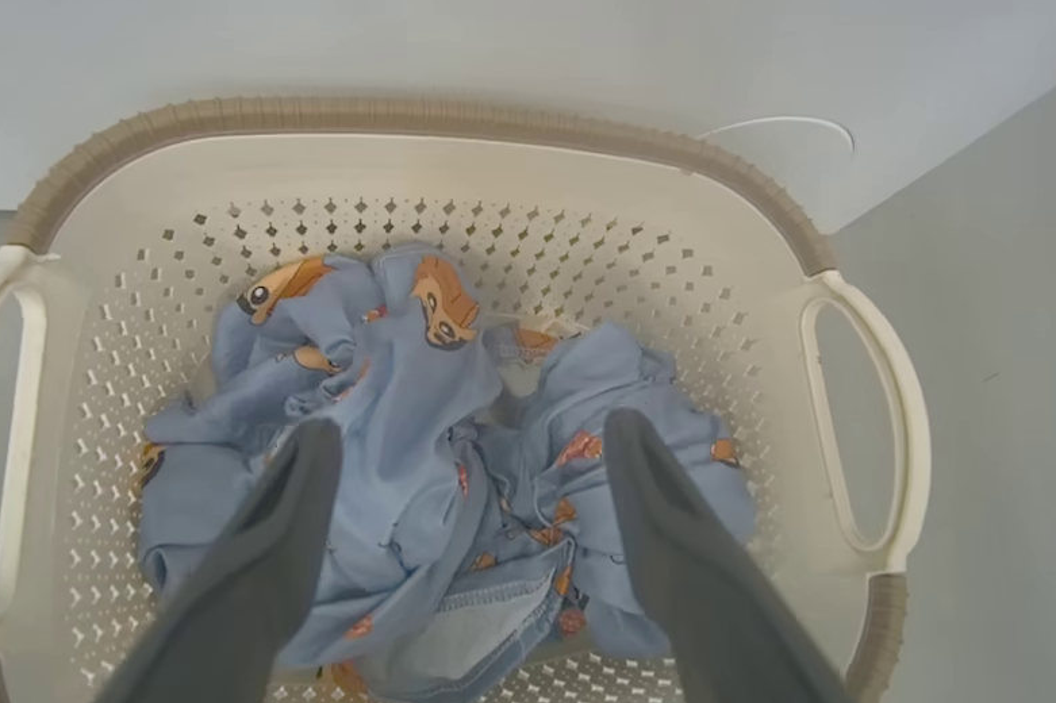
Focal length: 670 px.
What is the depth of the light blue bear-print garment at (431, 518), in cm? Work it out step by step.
Actual size: about 16.9 cm
Edges: (364, 679), (512, 329)
Size in the image = sqrt((512 - 364)^2 + (679 - 329)^2) = 380 px
Distance = focal length * actual size / size in the image = 670 * 16.9 / 380 = 29.8 cm
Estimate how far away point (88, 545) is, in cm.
22.1
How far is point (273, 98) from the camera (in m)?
0.237
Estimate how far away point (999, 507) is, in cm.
39.8
